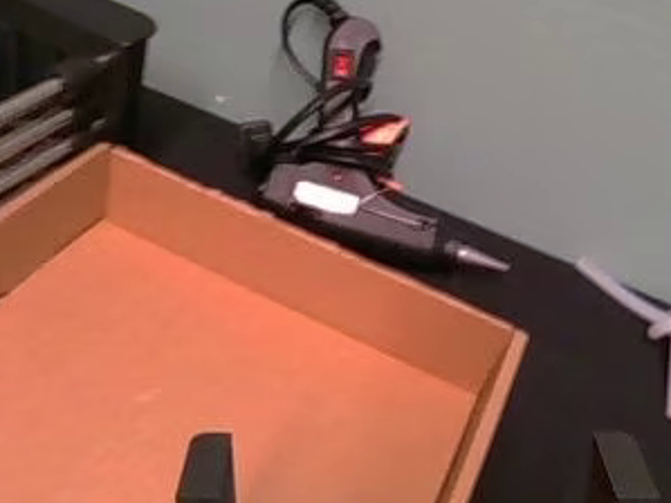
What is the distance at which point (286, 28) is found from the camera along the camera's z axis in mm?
458

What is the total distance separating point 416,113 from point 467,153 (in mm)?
34

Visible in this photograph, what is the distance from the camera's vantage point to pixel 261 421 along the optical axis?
33.9 centimetres

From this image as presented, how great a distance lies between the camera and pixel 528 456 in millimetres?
352

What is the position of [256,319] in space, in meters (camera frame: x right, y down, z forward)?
(-0.033, 0.029, 0.381)

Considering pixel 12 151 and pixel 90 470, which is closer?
pixel 90 470

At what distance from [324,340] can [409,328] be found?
37mm

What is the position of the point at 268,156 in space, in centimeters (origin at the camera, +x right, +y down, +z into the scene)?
(-3.2, -4.6, 42.4)

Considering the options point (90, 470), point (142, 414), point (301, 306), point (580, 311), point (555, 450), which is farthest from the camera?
point (580, 311)

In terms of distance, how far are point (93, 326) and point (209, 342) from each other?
4.6 cm

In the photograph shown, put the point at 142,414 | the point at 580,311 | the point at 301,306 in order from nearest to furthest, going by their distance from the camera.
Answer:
the point at 142,414, the point at 301,306, the point at 580,311

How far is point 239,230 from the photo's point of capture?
15.09 inches

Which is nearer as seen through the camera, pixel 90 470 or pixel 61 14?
pixel 90 470

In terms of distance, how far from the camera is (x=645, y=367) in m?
0.409

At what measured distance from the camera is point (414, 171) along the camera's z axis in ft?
1.550

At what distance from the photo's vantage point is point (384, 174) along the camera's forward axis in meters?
0.427

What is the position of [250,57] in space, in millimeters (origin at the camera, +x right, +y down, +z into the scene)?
(-46, -106, 481)

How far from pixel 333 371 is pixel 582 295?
0.487ft

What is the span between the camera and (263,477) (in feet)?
1.051

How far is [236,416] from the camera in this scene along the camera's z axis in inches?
13.33

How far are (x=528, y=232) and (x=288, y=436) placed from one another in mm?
191

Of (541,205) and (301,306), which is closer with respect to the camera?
(301,306)

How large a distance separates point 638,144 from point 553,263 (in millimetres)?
79
